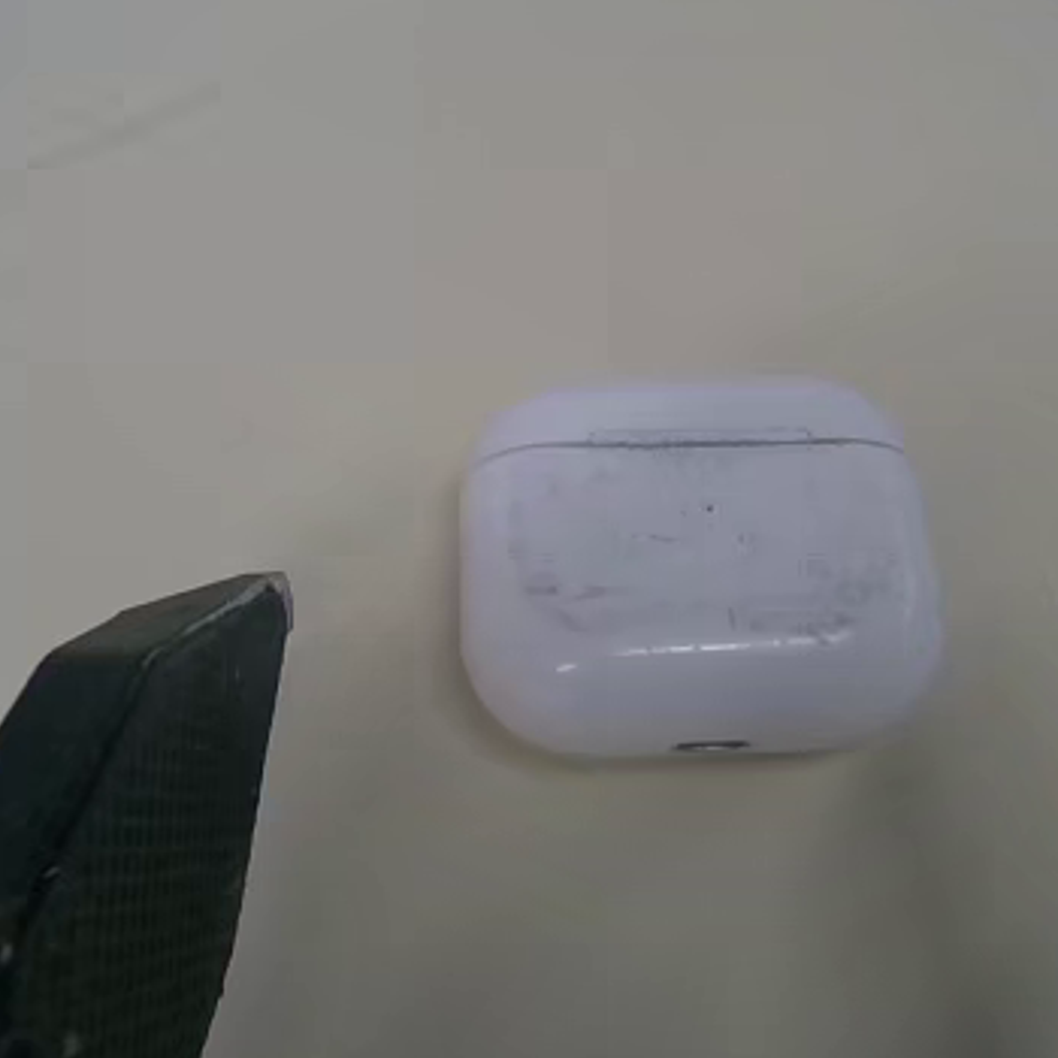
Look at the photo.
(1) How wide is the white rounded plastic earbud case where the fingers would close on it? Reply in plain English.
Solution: Something like 4.9 cm.
